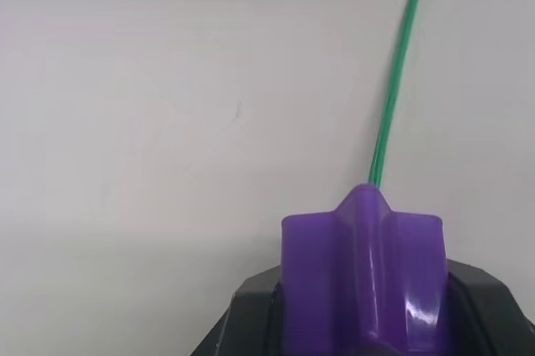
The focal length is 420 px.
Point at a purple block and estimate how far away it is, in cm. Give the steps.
Pixel: (365, 269)
Opposite edges: (281, 283), (446, 277)
Apparent span = sqrt((446 - 281)^2 + (283 - 277)^2) = 165 px
Real span: about 3.0 cm
Distance from the camera = focal length * real span / apparent span = 420 * 3.0 / 165 = 7.6 cm
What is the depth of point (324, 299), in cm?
7.7
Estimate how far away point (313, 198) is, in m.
0.105
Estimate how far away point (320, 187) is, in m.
0.105
